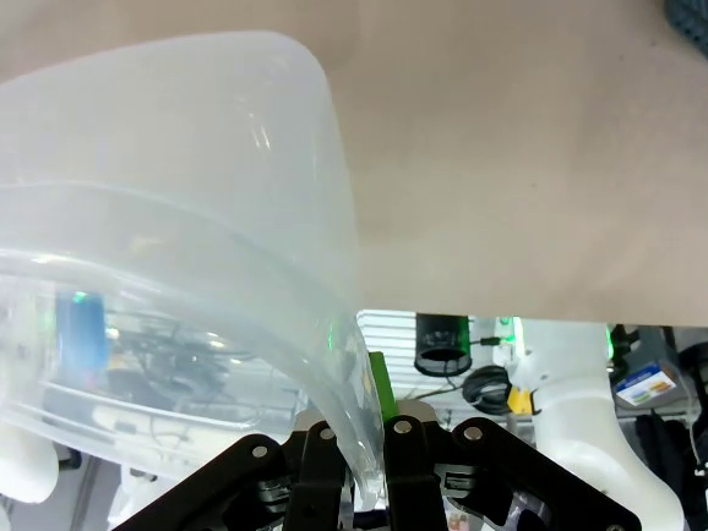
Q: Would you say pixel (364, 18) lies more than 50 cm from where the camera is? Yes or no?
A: No
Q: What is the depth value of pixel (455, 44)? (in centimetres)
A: About 23.6 cm
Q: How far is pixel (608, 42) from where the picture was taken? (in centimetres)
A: About 21.5 cm
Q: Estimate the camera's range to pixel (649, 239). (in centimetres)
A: About 32.6 cm
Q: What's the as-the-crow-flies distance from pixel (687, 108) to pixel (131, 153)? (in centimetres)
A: About 37.6 cm
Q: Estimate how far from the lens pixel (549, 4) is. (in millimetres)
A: About 207 mm
